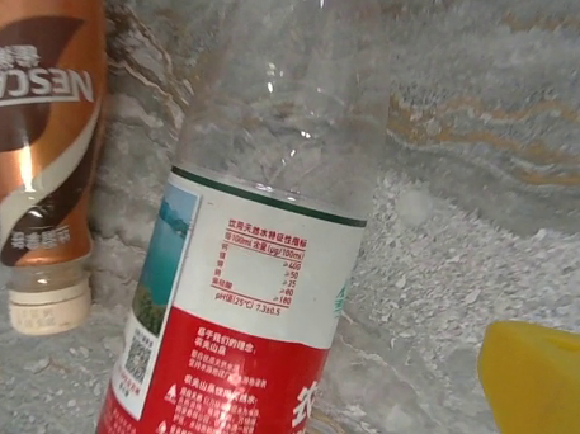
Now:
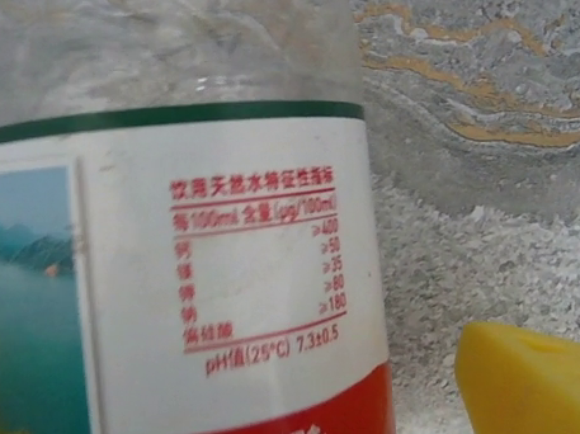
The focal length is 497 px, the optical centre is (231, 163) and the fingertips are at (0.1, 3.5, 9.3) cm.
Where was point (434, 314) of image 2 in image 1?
[516, 303]
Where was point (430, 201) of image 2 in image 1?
[505, 227]
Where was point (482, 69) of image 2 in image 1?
[534, 136]
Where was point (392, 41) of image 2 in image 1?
[468, 123]
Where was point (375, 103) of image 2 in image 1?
[460, 164]
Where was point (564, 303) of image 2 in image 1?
out of view
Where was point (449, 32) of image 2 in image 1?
[508, 113]
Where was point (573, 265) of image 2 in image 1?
out of view
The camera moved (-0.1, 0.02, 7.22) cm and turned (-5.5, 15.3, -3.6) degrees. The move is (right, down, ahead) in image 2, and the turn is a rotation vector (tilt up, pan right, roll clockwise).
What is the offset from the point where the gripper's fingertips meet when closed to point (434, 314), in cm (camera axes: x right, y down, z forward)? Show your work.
Same point in image 1: (516, 303)
Lens distortion: small
Without the rotation = (516, 303) rotated by (5.5, -15.3, 3.6) degrees = (349, 253)
Shift in x = 349 - 434 = -85 px
Pixels from centre = 349 - 231 = 118 px
Depth = (focal length × move right - pixels from centre × move ahead) / shift = (497 × (-0.1) - 118 × 7.22) / (-85) = (-49.7 - 851.96) / (-85) = -901.66 / (-85) = 10.6 cm
Right of the camera = (x - centre x) × depth / focal length = (434 - 231) × 10.6 / 497 = 4.3 cm
Down from the camera = (y - centre y) × depth / focal length = (314 - 163) × 10.6 / 497 = 3.2 cm
From the fingertips = (right, down, depth) - fingertips = (4.3, 3.2, 10.6) - (0.1, 3.5, 9.3) = (4.2, -0.3, 1.3) cm
Would the fingertips close on that exact spot? maybe
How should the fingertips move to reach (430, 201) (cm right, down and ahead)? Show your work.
Same point in image 1: (505, 227)
Lens distortion: small
Without the rotation = (505, 227) rotated by (5.5, -15.3, 3.6) degrees = (347, 186)
Shift in x = 347 - 430 = -83 px
Pixels from centre = 347 - 231 = 116 px
Depth = (focal length × move right - pixels from centre × move ahead) / shift = (497 × (-0.1) - 116 × 7.22) / (-83) = (-49.7 - 837.52) / (-83) = -887.22 / (-83) = 10.7 cm
Right of the camera = (x - centre x) × depth / focal length = (430 - 231) × 10.7 / 497 = 4.3 cm
Down from the camera = (y - centre y) × depth / focal length = (201 - 163) × 10.7 / 497 = 0.8 cm
From the fingertips = (right, down, depth) - fingertips = (4.3, 0.8, 10.7) - (0.1, 3.5, 9.3) = (4.2, -2.7, 1.4) cm
Would the fingertips close on that exact spot? no
